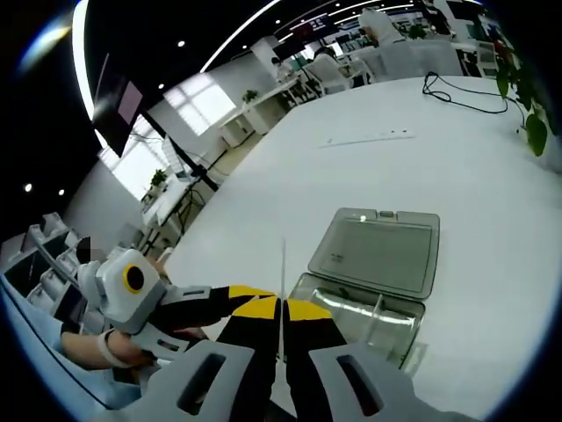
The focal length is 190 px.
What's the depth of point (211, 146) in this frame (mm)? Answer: It's about 4432 mm away.
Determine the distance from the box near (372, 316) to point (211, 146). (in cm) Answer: About 506.9 cm, straight-line.
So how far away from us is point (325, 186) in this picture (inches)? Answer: The depth is 15.6 in.
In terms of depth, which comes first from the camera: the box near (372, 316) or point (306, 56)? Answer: Should be the box near (372, 316).
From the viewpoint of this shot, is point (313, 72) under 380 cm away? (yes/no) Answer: yes
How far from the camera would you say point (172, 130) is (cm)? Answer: Maybe 374.0 cm.
